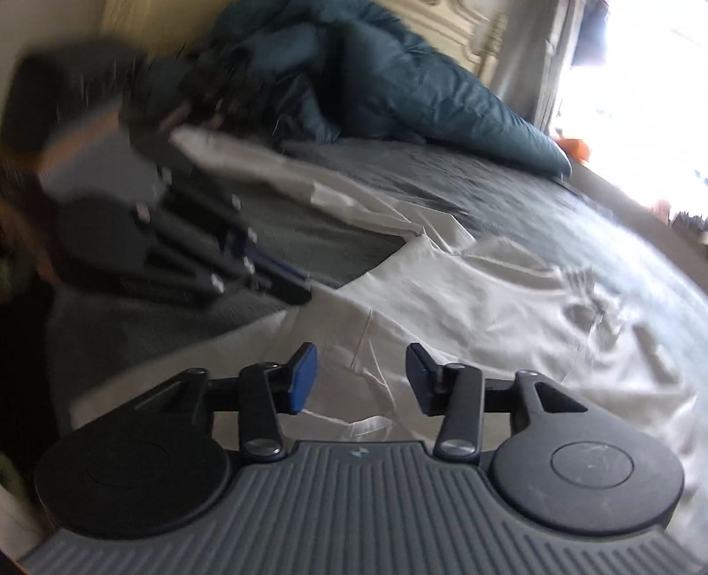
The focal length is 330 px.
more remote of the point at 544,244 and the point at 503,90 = point at 503,90
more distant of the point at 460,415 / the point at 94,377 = point at 94,377
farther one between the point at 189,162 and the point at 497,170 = point at 497,170
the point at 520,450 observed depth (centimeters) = 5
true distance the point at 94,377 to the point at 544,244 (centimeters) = 66
